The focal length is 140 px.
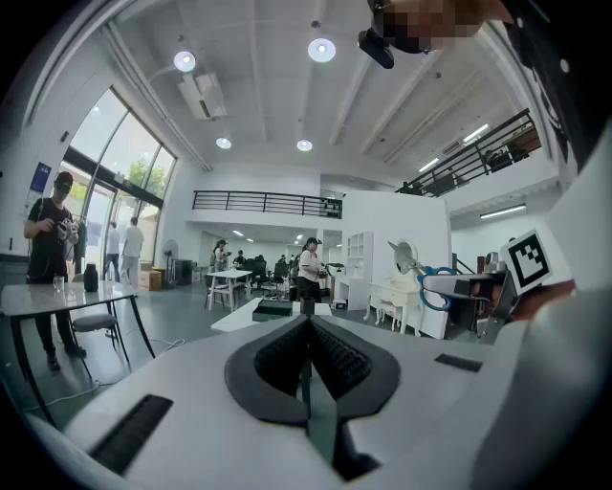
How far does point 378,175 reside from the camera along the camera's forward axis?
19.872 ft

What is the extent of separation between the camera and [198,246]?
18.259ft

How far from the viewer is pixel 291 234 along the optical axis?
6448mm

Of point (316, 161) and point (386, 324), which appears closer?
point (386, 324)

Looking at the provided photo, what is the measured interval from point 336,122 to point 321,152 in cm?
149.6

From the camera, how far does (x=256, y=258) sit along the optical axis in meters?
4.636

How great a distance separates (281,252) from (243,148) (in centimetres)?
574.5

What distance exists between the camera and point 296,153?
221.06 inches

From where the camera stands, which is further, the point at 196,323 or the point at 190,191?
the point at 190,191

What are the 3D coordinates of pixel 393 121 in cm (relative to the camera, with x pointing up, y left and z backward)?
(457.4, -320.0, -391.3)

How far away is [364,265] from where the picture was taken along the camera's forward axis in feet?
10.635

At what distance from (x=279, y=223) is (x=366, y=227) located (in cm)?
297.6

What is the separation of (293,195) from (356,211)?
2486mm

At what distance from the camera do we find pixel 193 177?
15.327 ft

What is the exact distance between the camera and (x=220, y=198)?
5.110m

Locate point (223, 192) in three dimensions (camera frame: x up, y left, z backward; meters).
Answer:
(2.045, 3.336, -5.112)

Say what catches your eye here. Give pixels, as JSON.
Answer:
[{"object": "scissors", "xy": [427, 273]}]

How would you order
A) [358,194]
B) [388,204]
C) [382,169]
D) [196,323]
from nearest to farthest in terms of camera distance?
[196,323] → [388,204] → [358,194] → [382,169]
